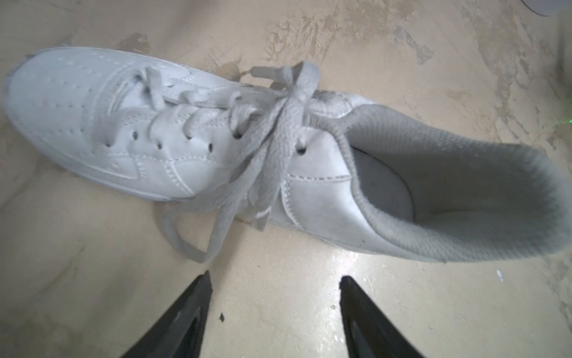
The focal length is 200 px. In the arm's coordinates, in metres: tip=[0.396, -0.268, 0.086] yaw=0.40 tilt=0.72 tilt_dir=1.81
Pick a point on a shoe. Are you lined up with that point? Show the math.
Shoe: at (320, 162)
Going straight down, the gripper lands at: (260, 262)
Gap right in the image ≈ 0.013 m
Gap up in the image ≈ 0.048 m
Image right, in the arm's axes = (cos(yaw), sin(yaw)) = (cos(0.40), sin(0.40)) = (0.921, 0.389)
Image up, in the arm's axes = (-sin(yaw), cos(yaw)) = (-0.389, 0.921)
Move = gap right · image right + gap up · image up = 0.013 · (0.921, 0.389) + 0.048 · (-0.389, 0.921) = (-0.007, 0.049) m
Target = tip + move = (0.396, -0.268) + (-0.007, 0.049) = (0.389, -0.219) m
Length of the move = √((-0.007)² + 0.049²) = 0.049 m
Lined up (within 0.02 m)? 0.049 ≥ 0.02, so no
